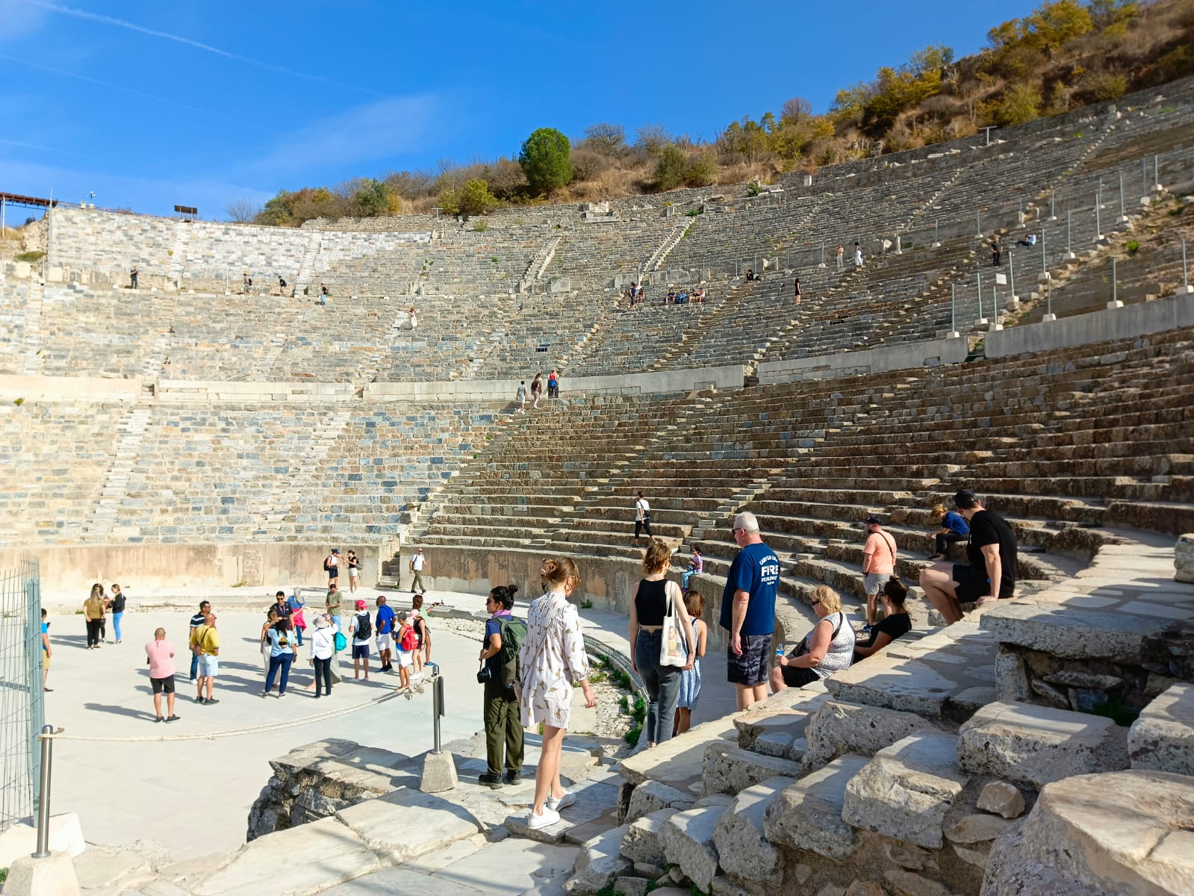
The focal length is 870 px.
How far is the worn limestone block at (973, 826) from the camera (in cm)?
282.6
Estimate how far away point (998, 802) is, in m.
2.824
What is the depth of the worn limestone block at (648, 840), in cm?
391.2
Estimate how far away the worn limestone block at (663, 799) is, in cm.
428.1
